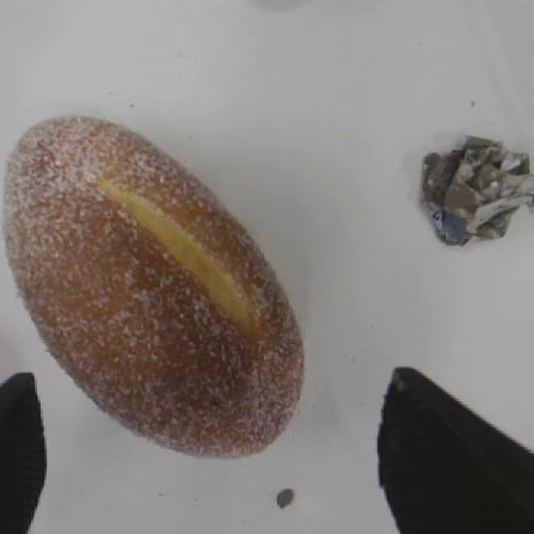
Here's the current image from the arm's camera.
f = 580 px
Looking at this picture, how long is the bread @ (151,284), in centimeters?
Approximately 11.3 cm
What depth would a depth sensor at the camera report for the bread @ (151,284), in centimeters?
Approximately 14.2 cm
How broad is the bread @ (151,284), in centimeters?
Approximately 5.8 cm
